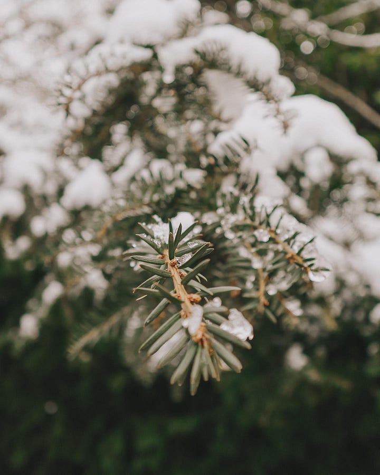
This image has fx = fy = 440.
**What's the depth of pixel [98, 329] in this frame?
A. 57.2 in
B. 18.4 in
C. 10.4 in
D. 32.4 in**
C. 10.4 in

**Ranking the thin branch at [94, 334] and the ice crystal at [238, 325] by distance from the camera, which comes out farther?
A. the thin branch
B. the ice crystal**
A. the thin branch

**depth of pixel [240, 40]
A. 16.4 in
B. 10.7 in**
B. 10.7 in

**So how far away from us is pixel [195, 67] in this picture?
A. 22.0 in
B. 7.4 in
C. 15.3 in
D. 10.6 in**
D. 10.6 in

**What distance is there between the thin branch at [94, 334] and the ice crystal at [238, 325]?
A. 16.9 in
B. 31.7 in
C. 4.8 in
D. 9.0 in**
C. 4.8 in

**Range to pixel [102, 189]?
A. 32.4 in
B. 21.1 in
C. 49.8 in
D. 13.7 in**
D. 13.7 in

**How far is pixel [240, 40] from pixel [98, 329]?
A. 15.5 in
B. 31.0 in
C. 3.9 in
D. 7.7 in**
D. 7.7 in

